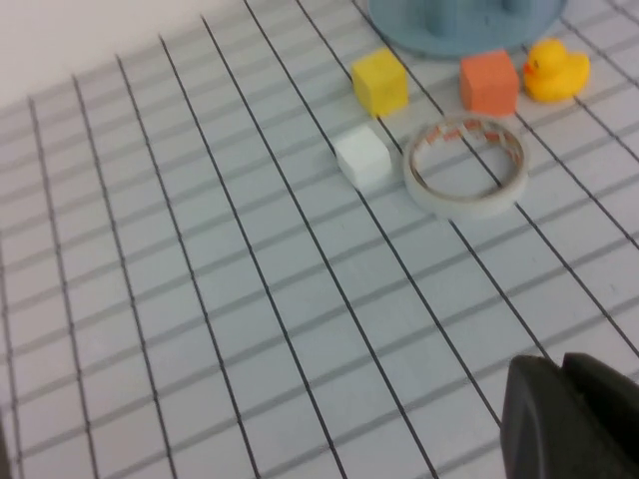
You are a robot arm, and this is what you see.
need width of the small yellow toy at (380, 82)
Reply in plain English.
About 4.9cm across.

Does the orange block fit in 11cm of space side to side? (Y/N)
Y.

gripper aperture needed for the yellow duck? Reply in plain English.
The yellow duck: about 4.9cm.

